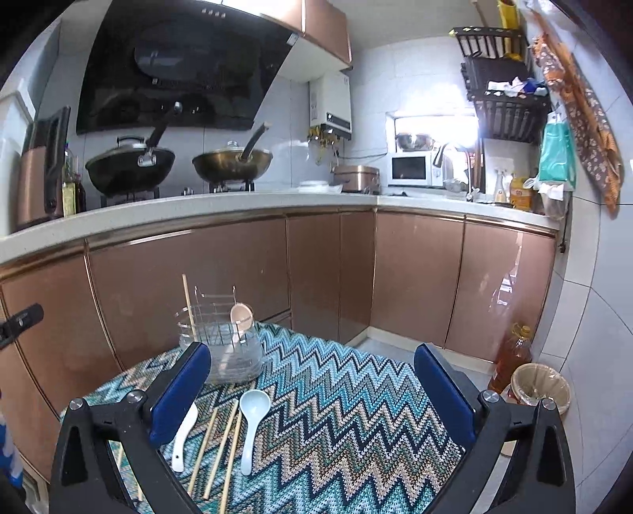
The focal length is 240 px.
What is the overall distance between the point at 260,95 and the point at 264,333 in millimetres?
1100

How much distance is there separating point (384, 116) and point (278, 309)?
1606mm

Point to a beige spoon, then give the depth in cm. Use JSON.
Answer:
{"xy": [240, 318], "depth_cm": 42.0}

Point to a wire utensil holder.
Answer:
(221,344)

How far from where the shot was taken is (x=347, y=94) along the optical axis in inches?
57.17

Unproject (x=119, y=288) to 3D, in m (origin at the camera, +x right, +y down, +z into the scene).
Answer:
(-0.414, 0.029, 0.401)

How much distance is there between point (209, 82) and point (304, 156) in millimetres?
865

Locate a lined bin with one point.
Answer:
(540, 388)

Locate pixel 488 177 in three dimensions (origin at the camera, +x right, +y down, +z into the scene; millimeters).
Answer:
(1108, -617, 1148)

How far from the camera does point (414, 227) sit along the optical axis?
1053mm

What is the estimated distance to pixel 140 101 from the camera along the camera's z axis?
1.946ft

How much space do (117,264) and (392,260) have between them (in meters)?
1.129

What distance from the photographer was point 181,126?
846 mm

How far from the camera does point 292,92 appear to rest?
128.0 cm

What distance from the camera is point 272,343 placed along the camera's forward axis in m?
0.545

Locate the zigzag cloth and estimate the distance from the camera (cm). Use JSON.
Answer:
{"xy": [336, 415], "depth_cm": 34.0}

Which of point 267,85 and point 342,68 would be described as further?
point 342,68

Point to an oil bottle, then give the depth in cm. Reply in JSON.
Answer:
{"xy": [510, 355], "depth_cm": 73.5}

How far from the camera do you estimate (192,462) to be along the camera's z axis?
0.231 m

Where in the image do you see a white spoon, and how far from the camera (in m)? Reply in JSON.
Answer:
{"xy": [182, 434], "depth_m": 0.267}

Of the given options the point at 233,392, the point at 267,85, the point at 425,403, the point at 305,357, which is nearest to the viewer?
the point at 425,403

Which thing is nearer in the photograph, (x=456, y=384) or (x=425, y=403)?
(x=456, y=384)

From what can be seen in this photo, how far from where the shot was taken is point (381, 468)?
233 millimetres
